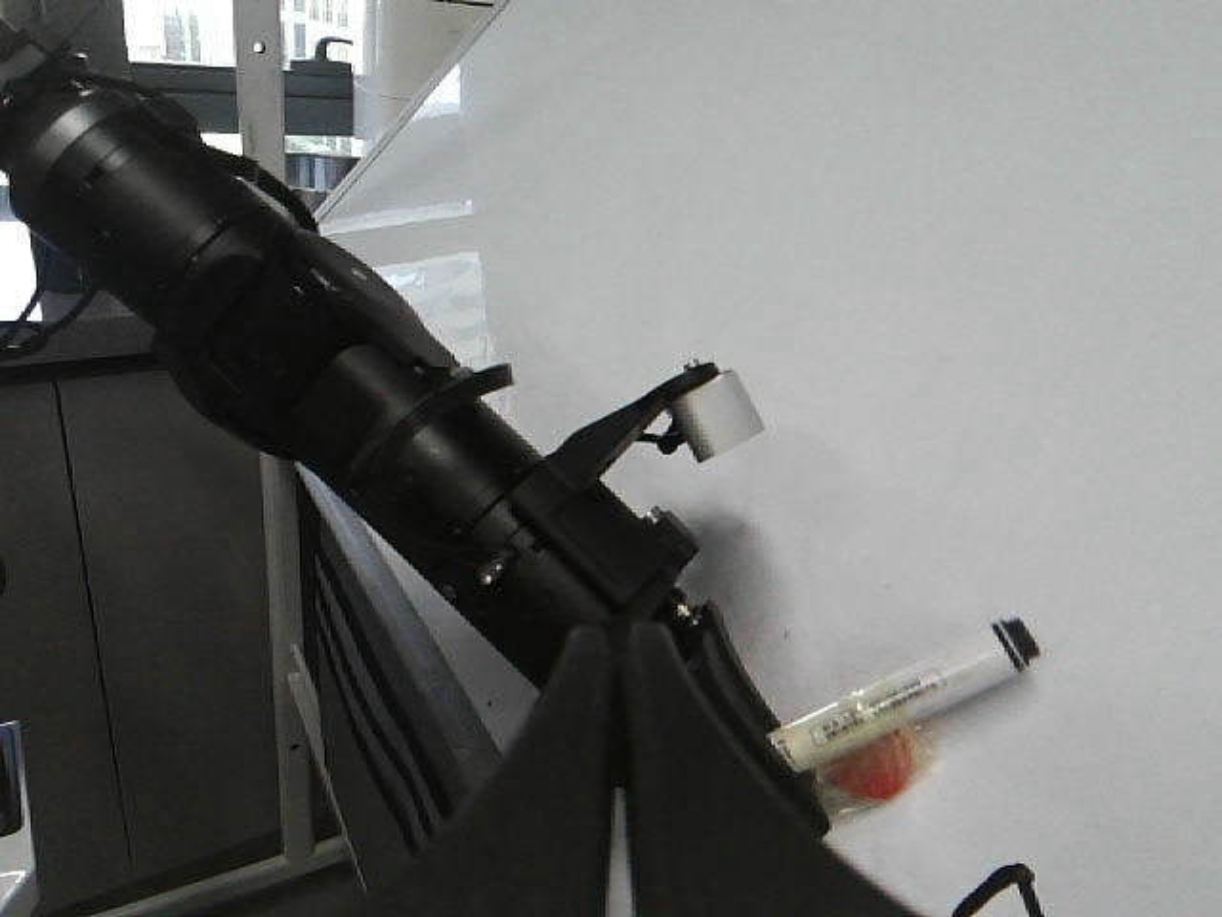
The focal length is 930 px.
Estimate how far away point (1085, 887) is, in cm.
25.0
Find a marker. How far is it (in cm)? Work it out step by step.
Pixel: (930, 686)
Opposite edges: (894, 674), (916, 718)
Span in the image = √((916 - 894)² + (718 - 674)²) = 49 px
Actual span ≈ 1.5 cm
Distance from the camera = focal length × actual span / span in the image = 930 × 1.5 / 49 = 28.5 cm
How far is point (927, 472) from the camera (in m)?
0.34
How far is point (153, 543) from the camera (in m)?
0.98
